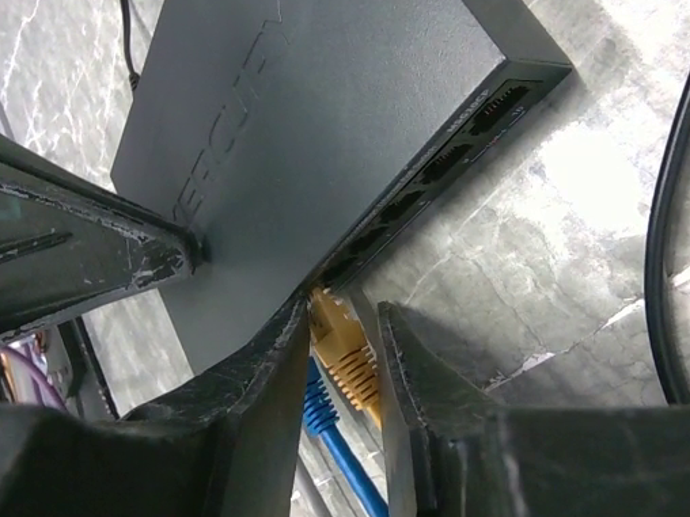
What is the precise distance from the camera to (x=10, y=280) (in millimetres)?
157

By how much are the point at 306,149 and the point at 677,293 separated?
8.2cm

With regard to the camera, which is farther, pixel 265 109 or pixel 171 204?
pixel 171 204

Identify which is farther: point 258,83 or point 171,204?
point 171,204

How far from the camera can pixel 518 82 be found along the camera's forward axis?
9.3cm

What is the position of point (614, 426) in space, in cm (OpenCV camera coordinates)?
(1.7, 1.0, 3.2)

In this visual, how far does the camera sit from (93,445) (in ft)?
0.135

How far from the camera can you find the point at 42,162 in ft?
0.529

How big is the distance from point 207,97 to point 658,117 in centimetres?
11.6

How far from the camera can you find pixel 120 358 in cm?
34.1

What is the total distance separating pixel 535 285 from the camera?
0.116m

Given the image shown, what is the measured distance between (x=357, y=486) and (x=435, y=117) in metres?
0.108

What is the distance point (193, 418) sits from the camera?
0.073m

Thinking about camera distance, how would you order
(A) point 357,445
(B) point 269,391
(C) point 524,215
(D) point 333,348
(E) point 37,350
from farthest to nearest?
1. (E) point 37,350
2. (A) point 357,445
3. (D) point 333,348
4. (C) point 524,215
5. (B) point 269,391

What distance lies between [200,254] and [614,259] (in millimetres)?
123

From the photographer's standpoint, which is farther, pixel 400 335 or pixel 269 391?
pixel 400 335

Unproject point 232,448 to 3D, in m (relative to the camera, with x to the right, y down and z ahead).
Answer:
(-0.014, 0.024, 0.069)

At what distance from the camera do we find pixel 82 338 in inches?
15.53

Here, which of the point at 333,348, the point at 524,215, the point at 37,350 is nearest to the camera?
the point at 524,215

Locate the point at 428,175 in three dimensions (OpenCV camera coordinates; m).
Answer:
(0.018, -0.018, 0.112)

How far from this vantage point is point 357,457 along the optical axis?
17.5cm

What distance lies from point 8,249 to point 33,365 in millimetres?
332

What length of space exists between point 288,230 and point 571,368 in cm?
7.4
